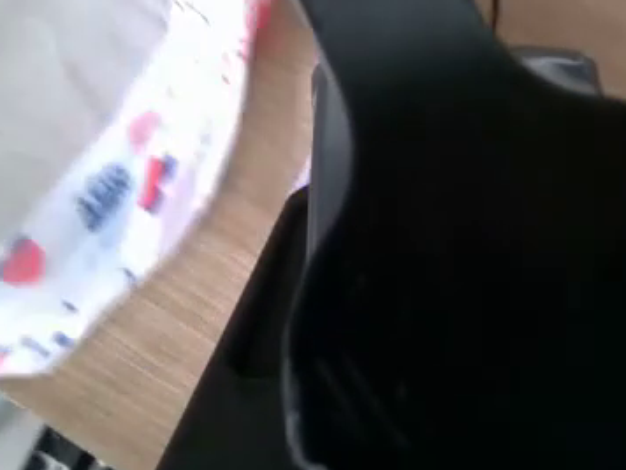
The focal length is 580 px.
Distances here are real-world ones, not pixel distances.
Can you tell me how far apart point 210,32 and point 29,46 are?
0.13m

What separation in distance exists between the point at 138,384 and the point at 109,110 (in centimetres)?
15.2

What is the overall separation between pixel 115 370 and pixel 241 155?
0.13 m

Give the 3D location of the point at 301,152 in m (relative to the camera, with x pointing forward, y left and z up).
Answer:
(0.325, 0.006, 0.046)

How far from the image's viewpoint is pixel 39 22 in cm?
35.0

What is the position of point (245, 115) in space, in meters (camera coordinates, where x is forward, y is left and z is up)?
(0.332, 0.038, 0.068)

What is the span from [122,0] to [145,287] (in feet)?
0.55

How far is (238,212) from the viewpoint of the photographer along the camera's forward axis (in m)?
0.32

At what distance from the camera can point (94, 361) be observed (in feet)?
1.04

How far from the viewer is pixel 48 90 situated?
1.125ft

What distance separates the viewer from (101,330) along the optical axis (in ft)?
1.05

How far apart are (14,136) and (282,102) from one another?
0.15 m

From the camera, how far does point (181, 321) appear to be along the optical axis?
0.32 metres

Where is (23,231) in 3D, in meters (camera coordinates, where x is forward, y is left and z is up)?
(0.315, 0.150, 0.002)

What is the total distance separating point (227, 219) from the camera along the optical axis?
32.2 centimetres

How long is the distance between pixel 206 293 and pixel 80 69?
0.490ft

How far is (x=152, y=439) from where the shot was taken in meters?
0.31

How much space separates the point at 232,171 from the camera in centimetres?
32.7
